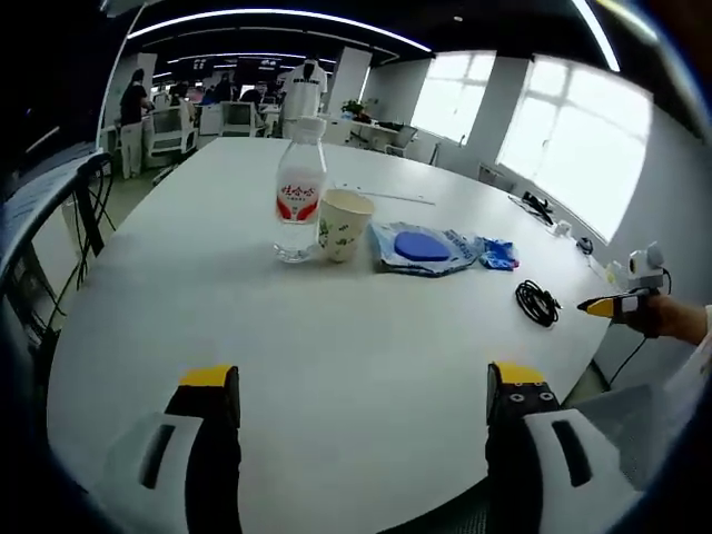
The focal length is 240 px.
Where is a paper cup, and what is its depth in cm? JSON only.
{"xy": [345, 210], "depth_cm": 26.4}
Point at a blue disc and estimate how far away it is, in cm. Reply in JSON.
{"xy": [418, 247], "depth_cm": 38.1}
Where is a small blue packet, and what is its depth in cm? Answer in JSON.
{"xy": [463, 249], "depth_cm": 41.4}
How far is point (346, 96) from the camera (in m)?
4.752
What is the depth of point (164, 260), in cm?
22.7
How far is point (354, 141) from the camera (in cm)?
336.3
